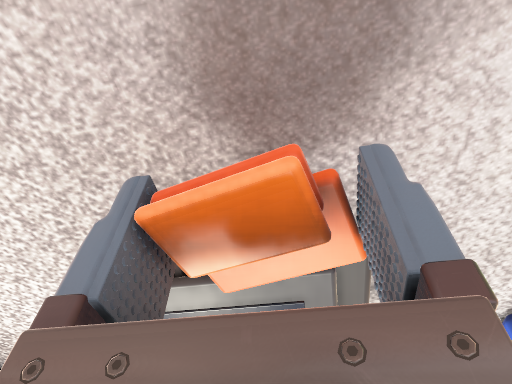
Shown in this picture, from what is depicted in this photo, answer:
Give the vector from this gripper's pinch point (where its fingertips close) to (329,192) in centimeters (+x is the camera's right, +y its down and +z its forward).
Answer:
(2.4, -0.3, -1.3)

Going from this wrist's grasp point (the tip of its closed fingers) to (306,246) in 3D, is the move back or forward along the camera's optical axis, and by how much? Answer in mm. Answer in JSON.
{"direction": "back", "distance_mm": 22}

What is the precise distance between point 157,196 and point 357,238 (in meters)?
0.078

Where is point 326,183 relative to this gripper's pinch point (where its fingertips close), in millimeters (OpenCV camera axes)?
(23, -6, -16)

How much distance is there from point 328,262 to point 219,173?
0.066 m

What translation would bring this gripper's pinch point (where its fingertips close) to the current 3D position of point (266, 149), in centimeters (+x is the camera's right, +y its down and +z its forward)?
(0.4, -2.5, 4.3)

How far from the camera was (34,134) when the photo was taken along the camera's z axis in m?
0.171

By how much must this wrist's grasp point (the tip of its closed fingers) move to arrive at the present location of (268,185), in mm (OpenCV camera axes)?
(2, -5, -38)

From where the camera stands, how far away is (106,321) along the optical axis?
92mm

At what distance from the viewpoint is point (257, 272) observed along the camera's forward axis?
0.489 ft

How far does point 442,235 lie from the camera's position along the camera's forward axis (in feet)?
0.262

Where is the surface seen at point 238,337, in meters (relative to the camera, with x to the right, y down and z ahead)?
(-0.003, 0.027, 0.063)

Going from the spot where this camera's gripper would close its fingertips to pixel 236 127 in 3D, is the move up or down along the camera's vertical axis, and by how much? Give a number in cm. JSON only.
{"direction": "up", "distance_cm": 3.5}

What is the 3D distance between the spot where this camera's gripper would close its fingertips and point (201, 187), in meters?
0.037

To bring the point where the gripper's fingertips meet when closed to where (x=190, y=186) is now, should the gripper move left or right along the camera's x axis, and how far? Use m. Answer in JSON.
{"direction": "left", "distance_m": 0.023}

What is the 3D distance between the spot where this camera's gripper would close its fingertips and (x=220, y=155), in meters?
0.055

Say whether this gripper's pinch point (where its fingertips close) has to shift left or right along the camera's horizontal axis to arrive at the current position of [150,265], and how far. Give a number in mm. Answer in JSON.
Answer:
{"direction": "left", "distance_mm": 37}

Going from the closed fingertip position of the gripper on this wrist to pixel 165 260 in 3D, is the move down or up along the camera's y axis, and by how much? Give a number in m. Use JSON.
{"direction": "down", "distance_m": 0.023}

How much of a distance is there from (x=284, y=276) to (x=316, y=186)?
0.057 metres

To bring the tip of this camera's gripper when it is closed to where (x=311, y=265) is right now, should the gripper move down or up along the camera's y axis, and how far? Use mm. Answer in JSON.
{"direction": "down", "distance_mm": 29}
